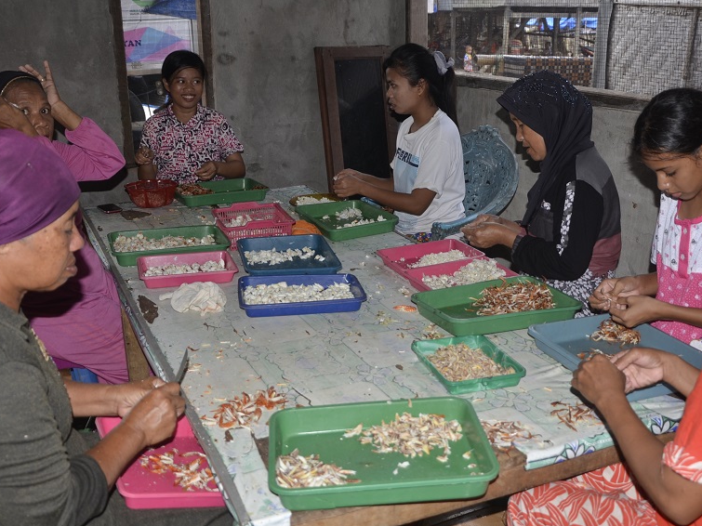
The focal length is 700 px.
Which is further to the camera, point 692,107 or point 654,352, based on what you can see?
point 692,107

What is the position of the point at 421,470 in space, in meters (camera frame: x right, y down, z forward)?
(0.18, 0.53, 1.76)

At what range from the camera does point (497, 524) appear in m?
3.37

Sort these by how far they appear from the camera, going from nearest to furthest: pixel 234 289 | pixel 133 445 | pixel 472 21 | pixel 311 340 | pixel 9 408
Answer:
pixel 9 408 → pixel 133 445 → pixel 311 340 → pixel 234 289 → pixel 472 21

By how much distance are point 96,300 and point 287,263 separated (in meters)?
0.91

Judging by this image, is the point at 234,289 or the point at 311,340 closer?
the point at 311,340

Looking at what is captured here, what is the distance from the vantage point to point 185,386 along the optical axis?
227 cm

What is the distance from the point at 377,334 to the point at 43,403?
1265mm

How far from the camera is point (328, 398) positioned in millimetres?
2152

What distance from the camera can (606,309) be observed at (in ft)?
8.78

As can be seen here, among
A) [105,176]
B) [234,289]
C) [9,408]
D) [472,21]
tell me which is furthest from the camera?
[472,21]

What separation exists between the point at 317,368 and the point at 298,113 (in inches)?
187

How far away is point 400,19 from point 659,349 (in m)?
5.34

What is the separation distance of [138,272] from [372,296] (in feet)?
3.79

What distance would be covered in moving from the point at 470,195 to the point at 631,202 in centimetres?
107

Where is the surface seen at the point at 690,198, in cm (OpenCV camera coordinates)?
(139, -26, 279)

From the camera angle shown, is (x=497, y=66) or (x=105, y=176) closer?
(x=105, y=176)

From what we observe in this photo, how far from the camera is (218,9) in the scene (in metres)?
6.19

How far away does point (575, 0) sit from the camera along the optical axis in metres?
5.07

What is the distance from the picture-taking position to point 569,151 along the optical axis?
3333mm

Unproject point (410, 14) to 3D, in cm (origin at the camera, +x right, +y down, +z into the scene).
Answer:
(57, -239, 672)

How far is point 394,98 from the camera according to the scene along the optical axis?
181 inches

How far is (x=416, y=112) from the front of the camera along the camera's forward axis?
181 inches
